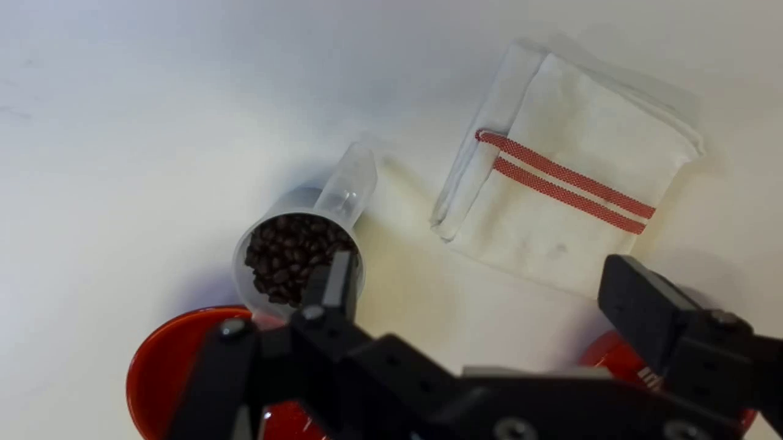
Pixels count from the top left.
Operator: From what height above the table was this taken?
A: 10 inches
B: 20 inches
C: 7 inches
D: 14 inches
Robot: D
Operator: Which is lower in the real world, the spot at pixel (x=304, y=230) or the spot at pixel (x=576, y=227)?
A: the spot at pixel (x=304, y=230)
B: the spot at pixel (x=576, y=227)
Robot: B
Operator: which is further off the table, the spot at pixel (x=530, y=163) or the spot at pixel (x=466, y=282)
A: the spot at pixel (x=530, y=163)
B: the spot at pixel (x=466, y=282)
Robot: A
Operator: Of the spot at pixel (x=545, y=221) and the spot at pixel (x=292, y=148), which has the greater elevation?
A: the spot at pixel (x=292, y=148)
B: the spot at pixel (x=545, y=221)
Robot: B
